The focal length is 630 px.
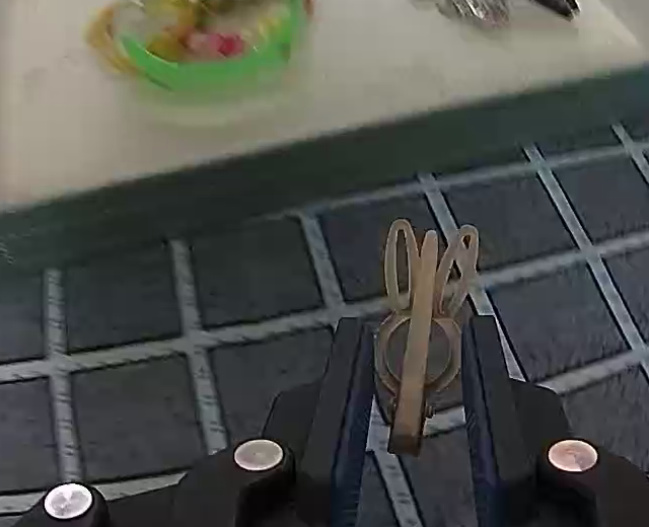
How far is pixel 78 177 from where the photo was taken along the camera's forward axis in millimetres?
205

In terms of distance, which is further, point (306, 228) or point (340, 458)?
point (306, 228)

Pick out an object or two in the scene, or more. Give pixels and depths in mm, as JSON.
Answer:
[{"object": "grey checked table cover", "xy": [109, 446], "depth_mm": 163}, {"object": "shallow pale green rectangular tray", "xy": [311, 182], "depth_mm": 192}]

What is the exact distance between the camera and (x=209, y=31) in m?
0.236

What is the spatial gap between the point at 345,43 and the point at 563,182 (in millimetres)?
104

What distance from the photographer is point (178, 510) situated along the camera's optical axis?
0.075 meters

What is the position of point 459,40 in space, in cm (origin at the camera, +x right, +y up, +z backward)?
(5.6, 9.3, -24.6)

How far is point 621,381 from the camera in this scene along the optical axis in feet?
0.568

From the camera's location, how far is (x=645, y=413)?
16.7 cm

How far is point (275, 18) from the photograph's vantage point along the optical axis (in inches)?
9.41

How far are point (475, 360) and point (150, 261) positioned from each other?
0.388ft

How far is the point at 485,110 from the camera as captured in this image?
18.8 centimetres

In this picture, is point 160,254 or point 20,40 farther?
point 20,40

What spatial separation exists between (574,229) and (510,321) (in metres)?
0.045

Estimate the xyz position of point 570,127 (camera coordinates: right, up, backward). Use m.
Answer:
(0.091, 0.049, -0.215)

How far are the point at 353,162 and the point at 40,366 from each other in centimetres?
11.5

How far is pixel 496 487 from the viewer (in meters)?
0.077

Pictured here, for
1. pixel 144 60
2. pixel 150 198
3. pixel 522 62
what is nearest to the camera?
pixel 150 198
